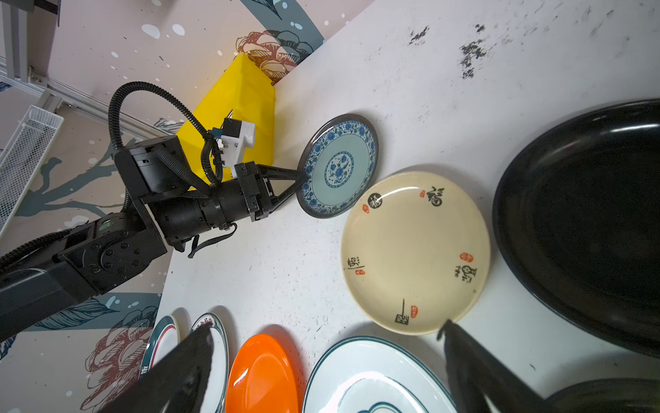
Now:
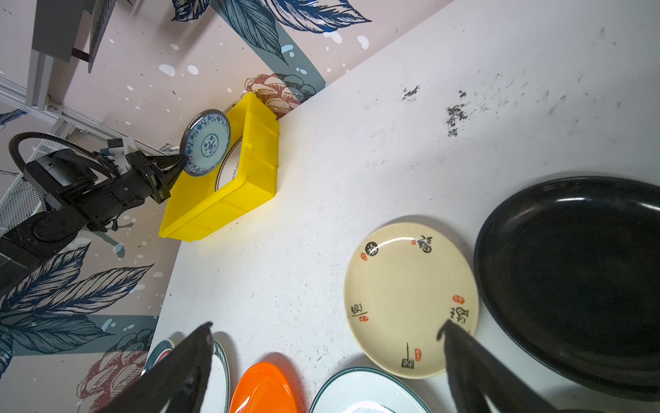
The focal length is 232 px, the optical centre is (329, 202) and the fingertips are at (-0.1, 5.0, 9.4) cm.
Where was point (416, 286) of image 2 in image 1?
[421, 243]
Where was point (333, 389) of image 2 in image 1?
[333, 359]
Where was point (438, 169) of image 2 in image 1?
[450, 117]
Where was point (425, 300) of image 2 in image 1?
[429, 257]
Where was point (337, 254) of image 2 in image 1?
[337, 220]
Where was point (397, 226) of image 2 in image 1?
[405, 175]
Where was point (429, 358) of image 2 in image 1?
[425, 315]
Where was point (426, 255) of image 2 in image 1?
[435, 208]
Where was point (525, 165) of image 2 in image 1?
[558, 100]
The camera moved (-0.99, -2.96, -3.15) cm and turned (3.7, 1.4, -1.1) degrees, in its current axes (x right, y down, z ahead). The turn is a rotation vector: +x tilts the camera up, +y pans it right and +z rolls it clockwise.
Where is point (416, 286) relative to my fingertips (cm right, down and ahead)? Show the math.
Match in image 1: (421, 243)
Lens distortion: small, but non-square pixels can throw off triangulation
Estimated depth ≈ 26.6 cm
Right of the camera ≈ 10.0 cm
Down from the camera ≈ 9.0 cm
Offset = (right, down, depth) − fingertips = (10.0, 9.0, 26.6) − (-0.1, 5.0, 9.4) = (10.1, 4.0, 17.2) cm
Between the fingers? no
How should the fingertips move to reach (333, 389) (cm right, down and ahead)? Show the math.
Match in image 1: (333, 359)
Lens distortion: small
Corrected for the turn = (333, 359) rotated by (-3.7, -1.4, 1.1) degrees = (324, 382)
Parallax in x = 324 − 333 = -9 px, too small to triangulate
Estimated depth ≈ 27.0 cm
Right of the camera ≈ 0.5 cm
Down from the camera ≈ 20.4 cm
Offset = (right, down, depth) − fingertips = (0.5, 20.4, 27.0) − (-0.1, 5.0, 9.4) = (0.6, 15.4, 17.6) cm
Between the fingers? no
